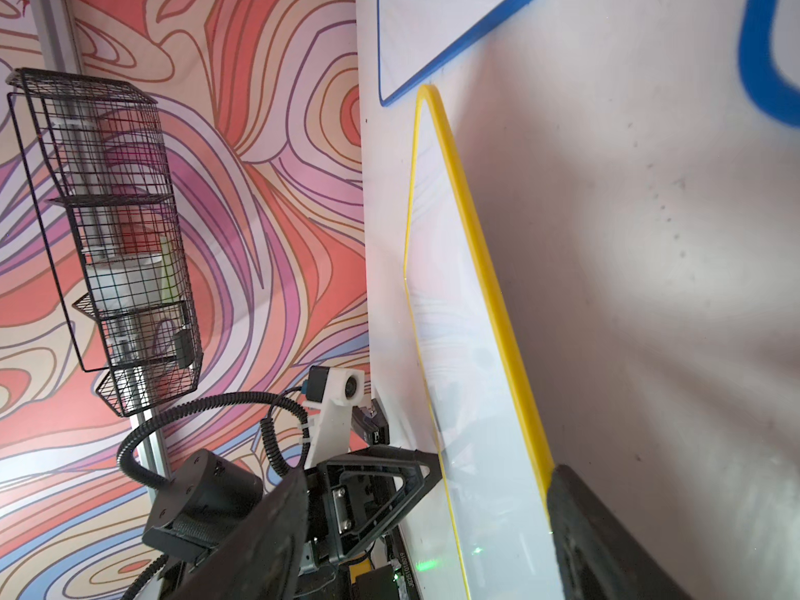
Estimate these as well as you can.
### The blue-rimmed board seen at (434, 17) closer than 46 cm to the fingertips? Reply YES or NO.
YES

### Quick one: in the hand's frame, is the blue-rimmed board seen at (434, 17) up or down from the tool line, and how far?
up: 13.8 cm

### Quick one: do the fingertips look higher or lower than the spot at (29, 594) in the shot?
higher

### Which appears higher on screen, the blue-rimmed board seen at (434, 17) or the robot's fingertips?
the blue-rimmed board seen at (434, 17)

